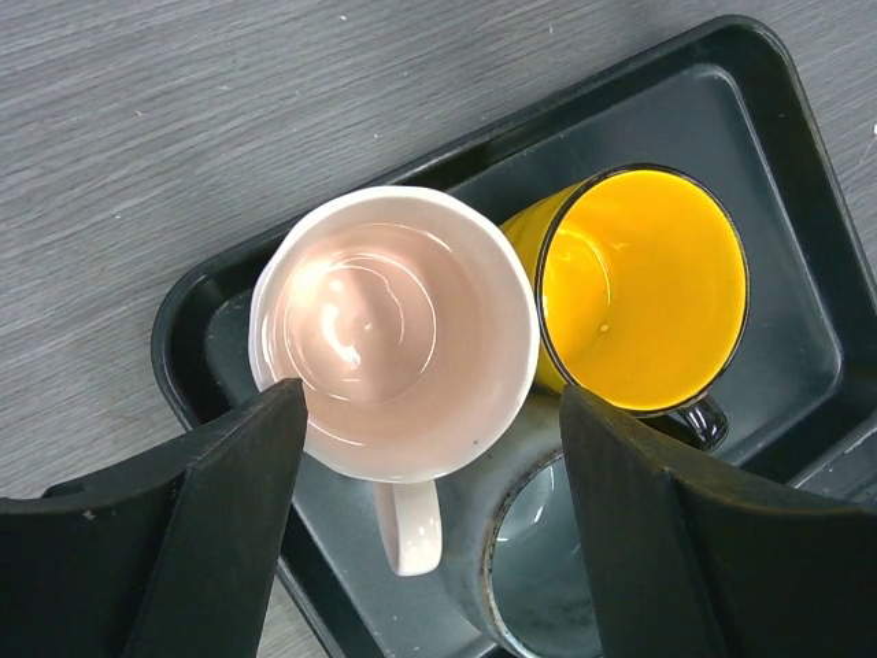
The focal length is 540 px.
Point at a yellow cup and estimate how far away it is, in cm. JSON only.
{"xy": [632, 257], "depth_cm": 24.7}
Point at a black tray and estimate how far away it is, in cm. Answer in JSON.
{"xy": [710, 106], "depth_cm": 29.2}
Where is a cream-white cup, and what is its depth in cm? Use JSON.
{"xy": [393, 298], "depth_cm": 20.7}
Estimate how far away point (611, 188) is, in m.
0.192
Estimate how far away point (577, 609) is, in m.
0.213
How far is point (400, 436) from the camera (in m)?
0.181
